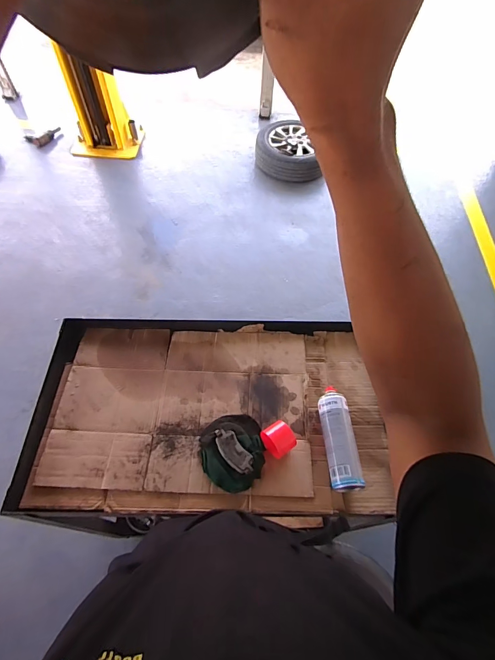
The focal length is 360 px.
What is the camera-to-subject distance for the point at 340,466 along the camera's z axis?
0.733 m

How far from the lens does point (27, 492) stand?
2.413 feet

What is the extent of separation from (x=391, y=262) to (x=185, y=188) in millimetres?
2497

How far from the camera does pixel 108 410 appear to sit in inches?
32.80

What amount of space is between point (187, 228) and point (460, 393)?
2.219 metres

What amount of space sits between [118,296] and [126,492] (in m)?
1.459

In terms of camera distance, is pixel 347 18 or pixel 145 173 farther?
pixel 145 173

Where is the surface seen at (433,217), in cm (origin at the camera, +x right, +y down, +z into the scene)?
(120.6, -73.3, 234.5)

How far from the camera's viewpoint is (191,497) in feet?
2.432

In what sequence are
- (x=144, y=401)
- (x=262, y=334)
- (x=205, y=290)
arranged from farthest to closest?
(x=205, y=290) → (x=262, y=334) → (x=144, y=401)

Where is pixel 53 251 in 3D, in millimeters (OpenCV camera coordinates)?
(-1149, -466, 2144)

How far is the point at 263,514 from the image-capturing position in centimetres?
73.1

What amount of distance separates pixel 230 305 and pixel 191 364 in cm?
109.0

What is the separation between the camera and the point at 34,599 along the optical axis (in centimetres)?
141.3

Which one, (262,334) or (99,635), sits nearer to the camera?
(99,635)

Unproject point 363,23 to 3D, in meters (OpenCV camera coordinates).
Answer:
(0.050, -0.132, 0.155)

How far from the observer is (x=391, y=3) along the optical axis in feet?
0.491

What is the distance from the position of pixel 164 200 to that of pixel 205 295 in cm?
91.0

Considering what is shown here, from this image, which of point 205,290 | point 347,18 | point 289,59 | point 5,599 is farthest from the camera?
point 205,290

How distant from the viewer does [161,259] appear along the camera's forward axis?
2.156 m

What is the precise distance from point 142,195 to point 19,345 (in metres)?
1.292

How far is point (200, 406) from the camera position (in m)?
0.847

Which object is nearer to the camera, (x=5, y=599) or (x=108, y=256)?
(x=5, y=599)
